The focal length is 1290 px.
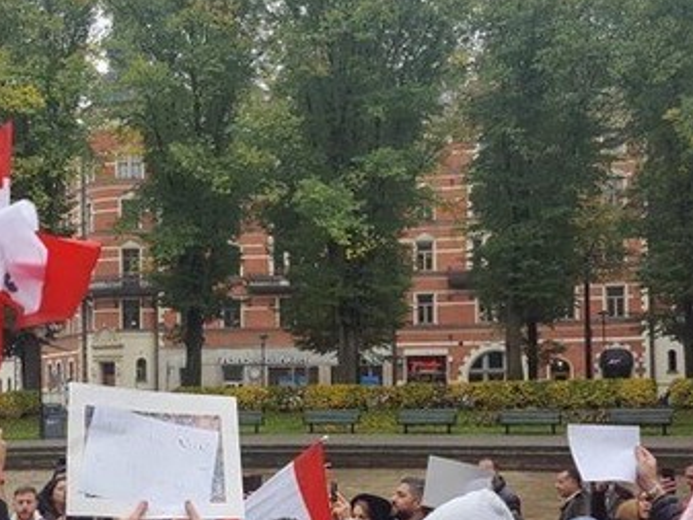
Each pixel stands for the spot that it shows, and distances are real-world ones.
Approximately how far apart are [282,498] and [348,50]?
3540 cm

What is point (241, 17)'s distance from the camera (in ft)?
139

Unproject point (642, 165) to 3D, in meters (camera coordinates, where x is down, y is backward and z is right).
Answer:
(-2.98, -42.55, 9.32)

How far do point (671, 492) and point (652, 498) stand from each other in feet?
0.45

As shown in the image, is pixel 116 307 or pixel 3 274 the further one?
pixel 116 307

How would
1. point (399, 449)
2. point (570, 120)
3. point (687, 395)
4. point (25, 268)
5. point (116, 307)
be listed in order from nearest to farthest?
point (25, 268), point (399, 449), point (687, 395), point (570, 120), point (116, 307)

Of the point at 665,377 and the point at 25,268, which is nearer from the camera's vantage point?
the point at 25,268

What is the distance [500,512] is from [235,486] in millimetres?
1589

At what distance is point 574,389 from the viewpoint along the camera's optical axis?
35.9 meters

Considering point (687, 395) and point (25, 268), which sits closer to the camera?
point (25, 268)

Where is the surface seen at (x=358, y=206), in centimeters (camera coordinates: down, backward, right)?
(-161, -3940, 34)

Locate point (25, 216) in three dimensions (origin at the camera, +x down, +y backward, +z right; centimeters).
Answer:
(-26, -763, -193)

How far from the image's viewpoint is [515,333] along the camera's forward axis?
143ft

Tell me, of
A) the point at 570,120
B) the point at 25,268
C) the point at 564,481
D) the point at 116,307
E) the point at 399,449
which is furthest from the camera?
the point at 116,307

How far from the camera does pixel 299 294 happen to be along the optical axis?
4291 cm

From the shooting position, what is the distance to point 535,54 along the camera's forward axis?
1638 inches

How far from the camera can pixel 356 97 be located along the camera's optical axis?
40906 millimetres

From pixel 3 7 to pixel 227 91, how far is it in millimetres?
7771

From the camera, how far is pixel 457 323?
7186 cm

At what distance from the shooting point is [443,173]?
67.4 m

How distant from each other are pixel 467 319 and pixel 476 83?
93.8ft

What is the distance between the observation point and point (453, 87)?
1709 inches

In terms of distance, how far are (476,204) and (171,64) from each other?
11410 millimetres
